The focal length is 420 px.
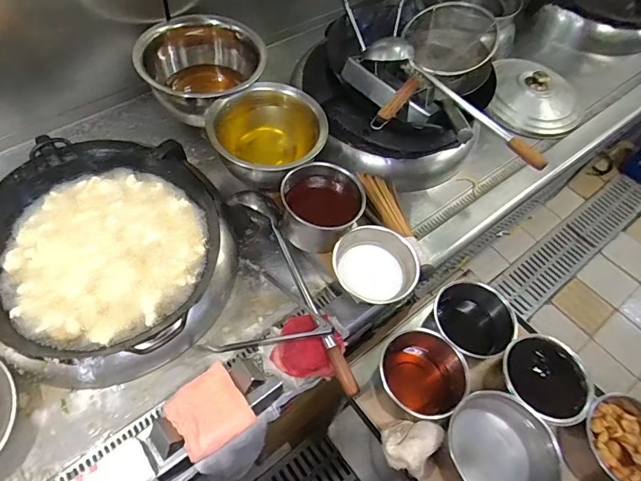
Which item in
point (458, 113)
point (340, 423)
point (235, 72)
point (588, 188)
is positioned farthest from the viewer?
point (588, 188)

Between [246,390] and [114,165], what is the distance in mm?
547

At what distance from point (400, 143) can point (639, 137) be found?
5.465 feet

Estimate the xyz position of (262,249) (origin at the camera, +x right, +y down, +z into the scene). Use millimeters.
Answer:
(-137, 21, 987)

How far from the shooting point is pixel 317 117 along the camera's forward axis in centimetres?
96.4

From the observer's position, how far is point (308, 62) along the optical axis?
1120 mm

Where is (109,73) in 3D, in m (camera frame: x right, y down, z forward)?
(-0.587, -0.464, 1.135)

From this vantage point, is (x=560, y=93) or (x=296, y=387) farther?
(x=560, y=93)

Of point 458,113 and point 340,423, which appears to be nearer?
point 458,113

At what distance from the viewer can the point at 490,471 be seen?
735 mm

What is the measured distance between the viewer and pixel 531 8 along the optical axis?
1.63m

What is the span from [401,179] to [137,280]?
27.37 inches

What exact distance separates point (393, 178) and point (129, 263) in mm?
666

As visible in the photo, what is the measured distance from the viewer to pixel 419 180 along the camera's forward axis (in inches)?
45.51

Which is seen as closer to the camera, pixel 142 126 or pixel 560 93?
pixel 142 126

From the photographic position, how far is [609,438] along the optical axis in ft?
2.50

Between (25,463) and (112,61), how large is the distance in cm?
97.0

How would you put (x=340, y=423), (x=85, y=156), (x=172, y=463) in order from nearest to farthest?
(x=172, y=463), (x=85, y=156), (x=340, y=423)

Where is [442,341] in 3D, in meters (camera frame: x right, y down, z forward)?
(0.221, 0.183, 0.793)

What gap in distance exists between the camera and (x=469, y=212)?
112.1 cm

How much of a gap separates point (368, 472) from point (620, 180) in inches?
74.92

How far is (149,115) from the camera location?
45.49 inches

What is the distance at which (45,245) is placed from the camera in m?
0.76
